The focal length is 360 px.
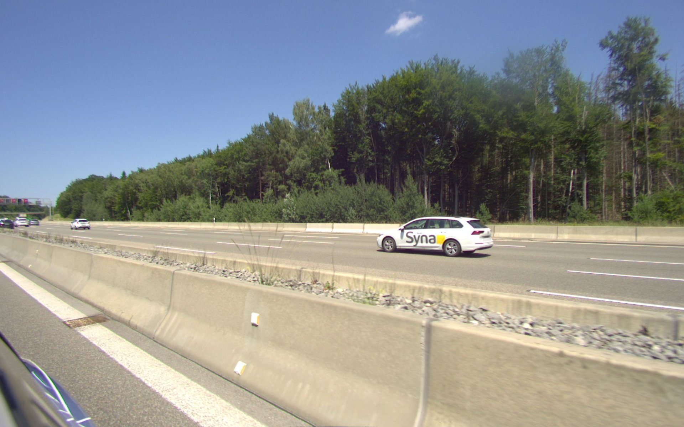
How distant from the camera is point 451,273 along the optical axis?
9214mm

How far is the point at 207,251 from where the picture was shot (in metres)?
16.1

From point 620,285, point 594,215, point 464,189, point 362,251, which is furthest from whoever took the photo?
point 464,189

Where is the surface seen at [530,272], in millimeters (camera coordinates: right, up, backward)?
(5103, -1549, -9362)

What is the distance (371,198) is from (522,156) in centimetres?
2171

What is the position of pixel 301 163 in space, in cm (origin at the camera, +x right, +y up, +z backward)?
(-648, 881, -6551)

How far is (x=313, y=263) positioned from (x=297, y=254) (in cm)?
317

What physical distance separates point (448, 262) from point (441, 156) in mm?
47692

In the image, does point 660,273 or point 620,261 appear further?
point 620,261

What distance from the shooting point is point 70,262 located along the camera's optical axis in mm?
7648

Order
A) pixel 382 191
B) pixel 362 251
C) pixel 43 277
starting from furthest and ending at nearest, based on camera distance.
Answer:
pixel 382 191 → pixel 362 251 → pixel 43 277

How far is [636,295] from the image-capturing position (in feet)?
21.4

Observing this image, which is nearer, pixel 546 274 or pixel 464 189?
pixel 546 274

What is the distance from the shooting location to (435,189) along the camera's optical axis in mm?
68611

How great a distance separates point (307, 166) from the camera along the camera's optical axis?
220ft

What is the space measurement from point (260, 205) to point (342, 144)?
2182 centimetres

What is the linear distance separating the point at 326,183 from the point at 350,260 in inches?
2053

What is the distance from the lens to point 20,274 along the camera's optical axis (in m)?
9.66

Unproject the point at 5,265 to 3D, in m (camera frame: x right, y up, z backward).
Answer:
(-10.84, -1.68, -11.64)

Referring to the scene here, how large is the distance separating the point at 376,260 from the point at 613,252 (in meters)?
10.0

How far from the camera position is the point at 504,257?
12784 millimetres

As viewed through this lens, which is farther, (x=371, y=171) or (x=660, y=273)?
(x=371, y=171)

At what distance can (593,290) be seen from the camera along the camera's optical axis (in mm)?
6999
